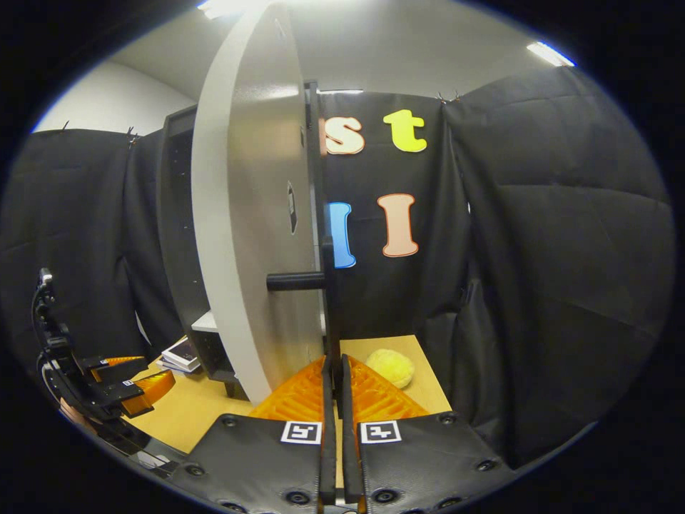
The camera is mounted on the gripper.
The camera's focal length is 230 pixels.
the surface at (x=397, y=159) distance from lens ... 92.5 centimeters
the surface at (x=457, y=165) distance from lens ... 88.1 centimeters
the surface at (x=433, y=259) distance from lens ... 102.0 centimeters
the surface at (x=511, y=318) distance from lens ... 65.4 centimeters
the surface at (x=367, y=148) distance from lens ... 90.7 centimeters
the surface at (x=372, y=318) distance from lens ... 105.9 centimeters
